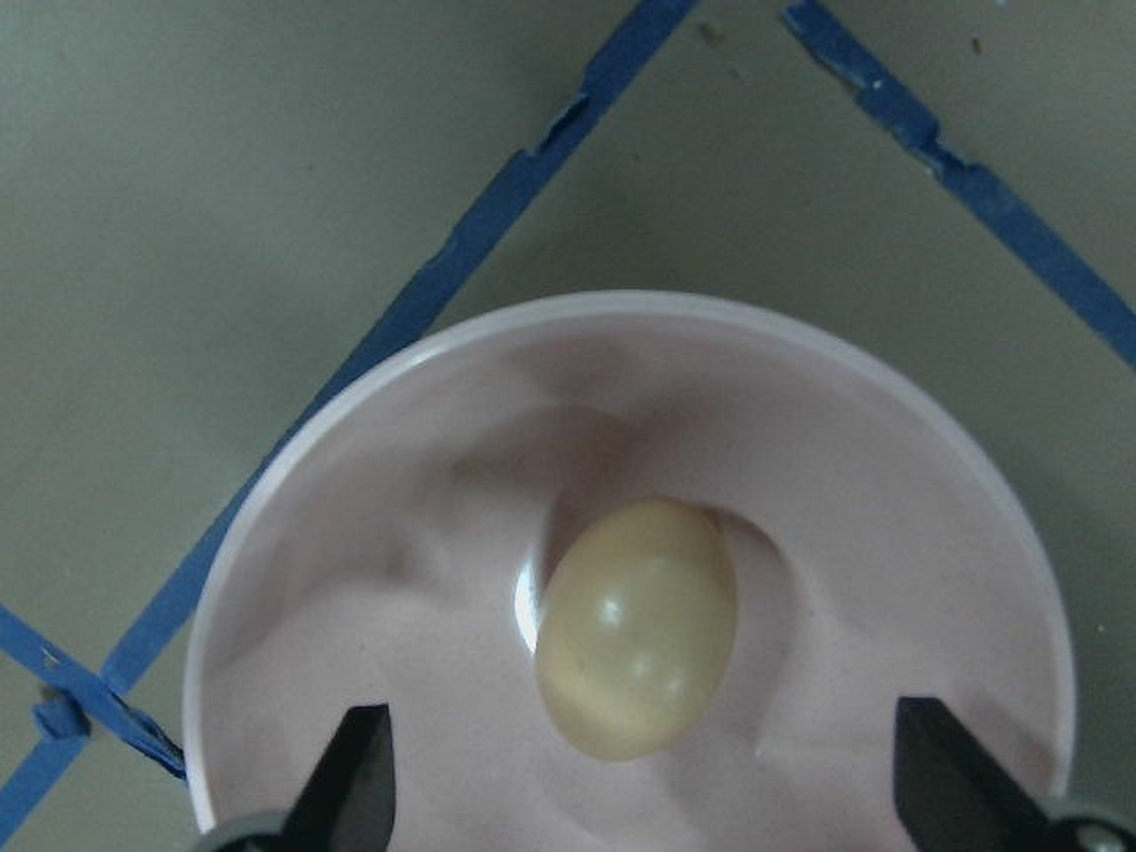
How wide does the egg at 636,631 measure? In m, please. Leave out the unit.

0.039

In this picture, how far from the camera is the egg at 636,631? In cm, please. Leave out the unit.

16.0

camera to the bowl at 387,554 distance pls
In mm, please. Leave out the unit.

175

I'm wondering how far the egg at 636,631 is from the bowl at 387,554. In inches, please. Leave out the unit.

2.2

